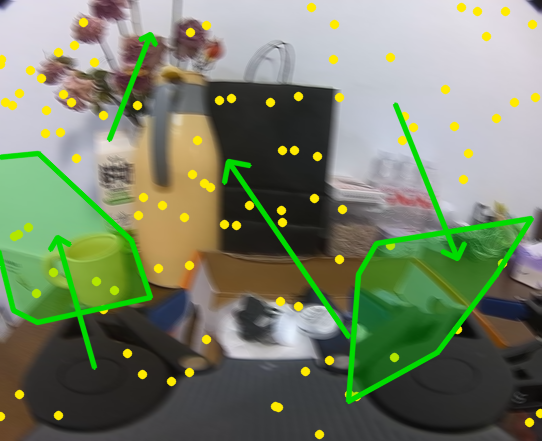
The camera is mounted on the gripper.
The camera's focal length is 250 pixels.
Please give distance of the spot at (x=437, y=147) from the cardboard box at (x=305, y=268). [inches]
20.5 inches
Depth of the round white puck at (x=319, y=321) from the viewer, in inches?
8.3 inches
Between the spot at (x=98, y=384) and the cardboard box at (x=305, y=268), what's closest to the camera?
the spot at (x=98, y=384)
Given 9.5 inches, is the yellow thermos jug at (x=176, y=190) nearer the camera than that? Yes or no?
no
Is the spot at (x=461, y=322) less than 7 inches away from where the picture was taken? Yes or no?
yes
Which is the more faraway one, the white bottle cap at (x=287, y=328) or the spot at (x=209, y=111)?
the spot at (x=209, y=111)
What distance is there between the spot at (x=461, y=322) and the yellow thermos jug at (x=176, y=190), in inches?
12.4 inches
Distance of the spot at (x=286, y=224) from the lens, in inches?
18.8 inches
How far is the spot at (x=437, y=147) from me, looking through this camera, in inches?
21.4 inches
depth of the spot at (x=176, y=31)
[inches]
11.3 inches
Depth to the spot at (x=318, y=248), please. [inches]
19.3 inches
